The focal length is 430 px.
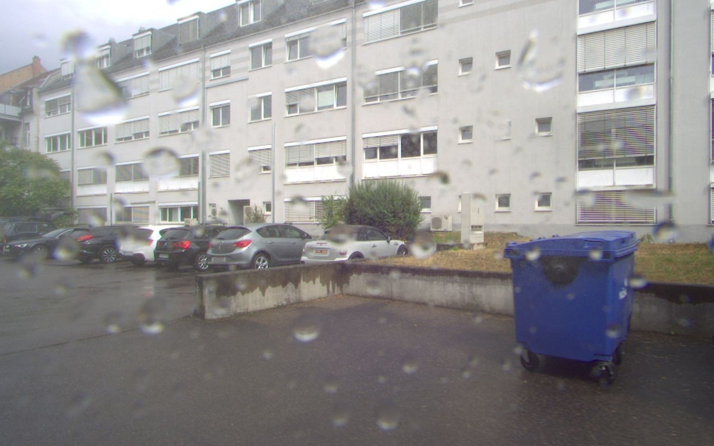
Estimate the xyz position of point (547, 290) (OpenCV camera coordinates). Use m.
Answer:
(1.82, 0.63, 4.04)

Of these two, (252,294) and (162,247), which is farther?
(162,247)

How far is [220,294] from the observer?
657cm

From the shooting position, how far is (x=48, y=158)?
3536 cm

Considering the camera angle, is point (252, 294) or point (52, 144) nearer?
point (252, 294)

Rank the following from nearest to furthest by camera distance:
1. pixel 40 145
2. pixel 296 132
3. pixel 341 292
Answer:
pixel 341 292 < pixel 296 132 < pixel 40 145

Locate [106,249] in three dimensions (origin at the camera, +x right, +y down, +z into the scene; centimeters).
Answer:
(-970, 100, 1718)

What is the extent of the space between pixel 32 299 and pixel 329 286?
19.0 ft

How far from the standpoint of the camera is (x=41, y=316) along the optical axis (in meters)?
6.94

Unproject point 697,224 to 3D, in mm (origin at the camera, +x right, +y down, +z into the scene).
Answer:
(12380, 44, 15162)

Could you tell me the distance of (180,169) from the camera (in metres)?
30.2

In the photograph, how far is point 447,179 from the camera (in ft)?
65.9

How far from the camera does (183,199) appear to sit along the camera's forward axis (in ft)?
98.0

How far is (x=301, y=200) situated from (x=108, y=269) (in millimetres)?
11549

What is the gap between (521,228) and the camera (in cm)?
1833

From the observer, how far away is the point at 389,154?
25538mm

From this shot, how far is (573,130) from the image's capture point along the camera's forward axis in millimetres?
17325

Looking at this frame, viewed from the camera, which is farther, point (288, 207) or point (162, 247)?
point (288, 207)

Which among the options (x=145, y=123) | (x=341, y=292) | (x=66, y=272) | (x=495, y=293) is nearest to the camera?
(x=495, y=293)

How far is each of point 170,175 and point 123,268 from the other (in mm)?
17327

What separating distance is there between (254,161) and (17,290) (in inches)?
681

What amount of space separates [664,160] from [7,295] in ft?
66.4

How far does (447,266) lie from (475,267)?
1.74 ft
